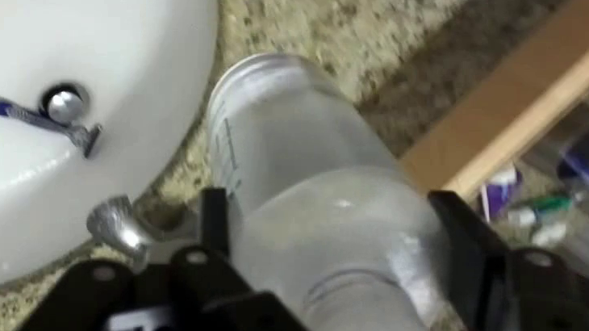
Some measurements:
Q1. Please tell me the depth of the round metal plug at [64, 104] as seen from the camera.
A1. 0.440 m or so.

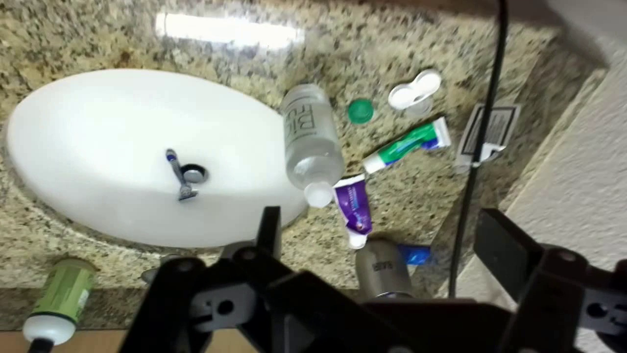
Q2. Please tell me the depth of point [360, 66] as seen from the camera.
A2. 0.406 m or so.

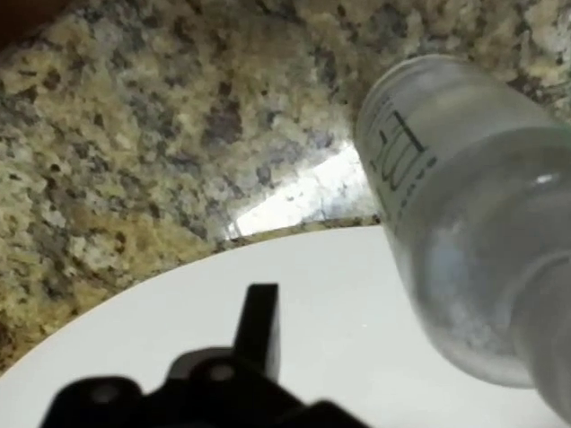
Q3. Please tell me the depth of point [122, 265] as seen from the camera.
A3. 0.269 m or so.

